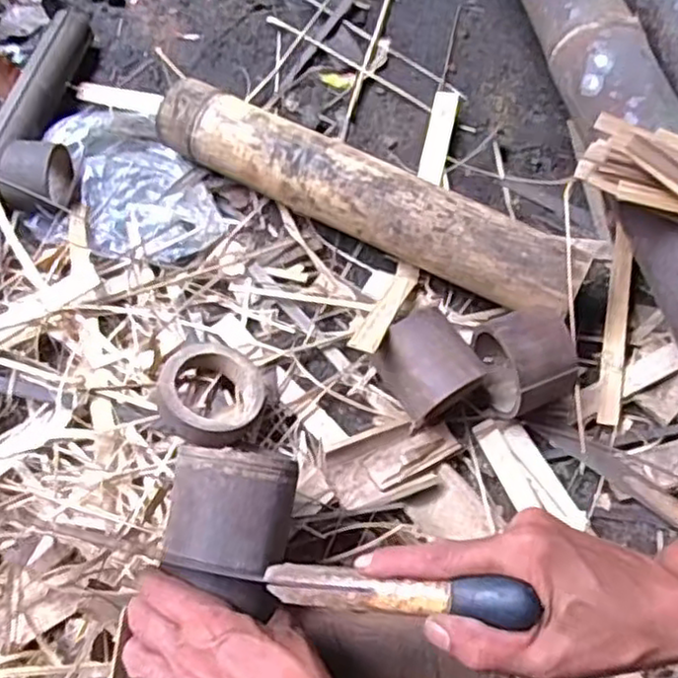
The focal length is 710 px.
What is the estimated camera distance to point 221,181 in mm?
744

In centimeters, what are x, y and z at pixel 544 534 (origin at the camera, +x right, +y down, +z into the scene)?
(9.9, 9.4, 34.3)

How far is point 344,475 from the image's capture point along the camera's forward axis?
594 millimetres

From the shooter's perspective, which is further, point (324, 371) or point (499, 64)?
point (499, 64)

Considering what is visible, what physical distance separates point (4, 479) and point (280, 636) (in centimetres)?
29.1

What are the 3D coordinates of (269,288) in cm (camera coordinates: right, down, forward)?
(-6.7, -4.8, 68.5)

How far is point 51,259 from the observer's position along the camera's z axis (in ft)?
2.238

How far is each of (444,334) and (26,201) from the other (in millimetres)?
430

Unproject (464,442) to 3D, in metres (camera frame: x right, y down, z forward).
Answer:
(0.109, 0.090, 0.619)

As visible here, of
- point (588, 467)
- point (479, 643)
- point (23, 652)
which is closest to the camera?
point (479, 643)

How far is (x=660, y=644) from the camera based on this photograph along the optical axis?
0.329 metres

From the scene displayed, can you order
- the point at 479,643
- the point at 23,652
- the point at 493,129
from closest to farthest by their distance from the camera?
the point at 479,643, the point at 23,652, the point at 493,129

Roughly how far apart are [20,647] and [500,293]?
0.482 metres

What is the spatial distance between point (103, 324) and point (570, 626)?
482mm

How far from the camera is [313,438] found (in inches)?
24.54

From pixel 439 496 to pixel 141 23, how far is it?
64.7cm

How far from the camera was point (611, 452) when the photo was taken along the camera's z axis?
2.027 ft

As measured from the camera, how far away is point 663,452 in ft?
2.030

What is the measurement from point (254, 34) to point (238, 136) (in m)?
0.231

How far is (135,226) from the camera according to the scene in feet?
2.291

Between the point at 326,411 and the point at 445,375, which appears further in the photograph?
the point at 326,411

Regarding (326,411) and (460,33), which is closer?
(326,411)

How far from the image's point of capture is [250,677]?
1.257 ft
